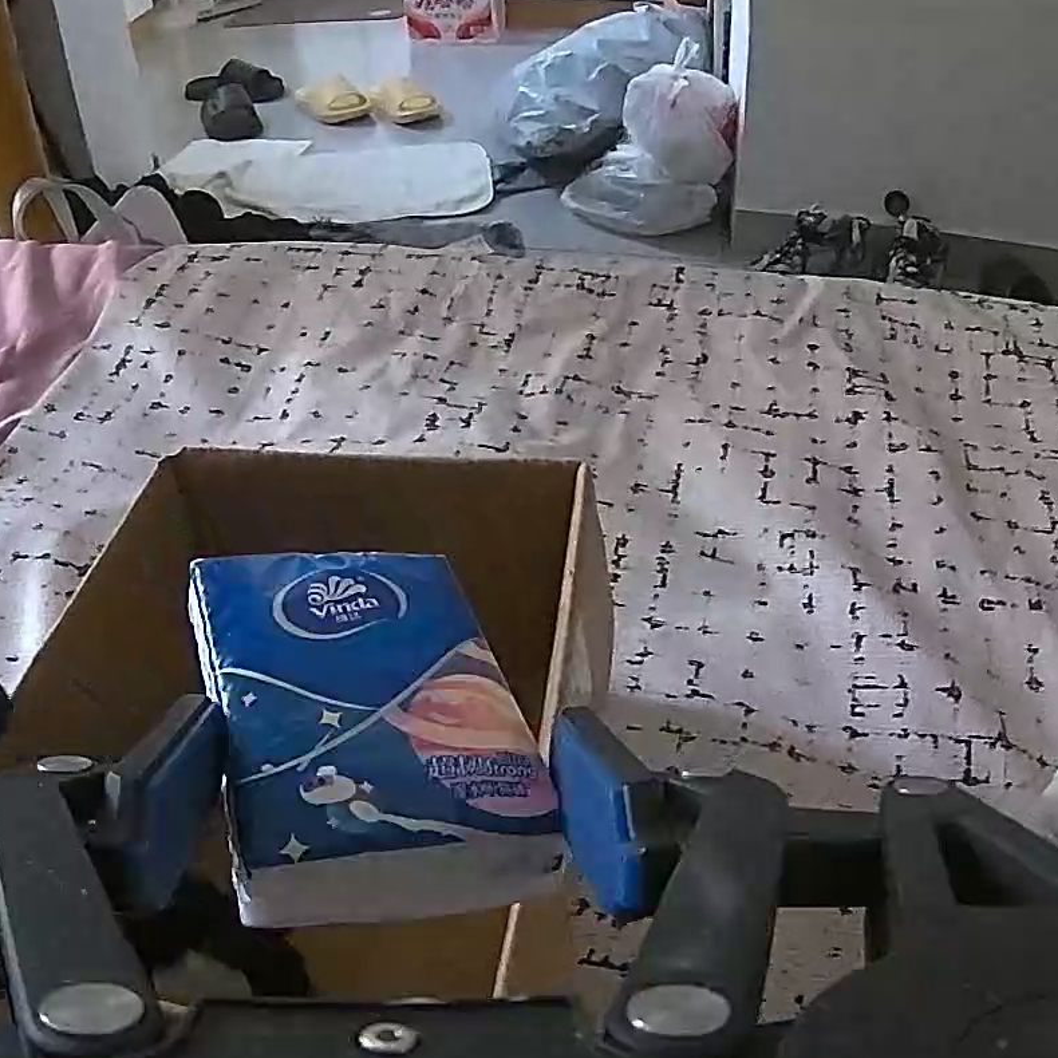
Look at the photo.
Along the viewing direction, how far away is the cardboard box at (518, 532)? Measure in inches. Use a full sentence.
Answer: From the lens, the cardboard box at (518, 532) is about 13.8 in away.
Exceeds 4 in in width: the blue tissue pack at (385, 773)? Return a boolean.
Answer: False
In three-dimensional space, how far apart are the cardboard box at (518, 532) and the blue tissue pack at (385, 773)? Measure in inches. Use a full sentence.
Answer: In the real scene, the cardboard box at (518, 532) and the blue tissue pack at (385, 773) are separated by 8.9 in, point to point.
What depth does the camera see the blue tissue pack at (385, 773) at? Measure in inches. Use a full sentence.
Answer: The camera sees the blue tissue pack at (385, 773) at a depth of 5.1 in.
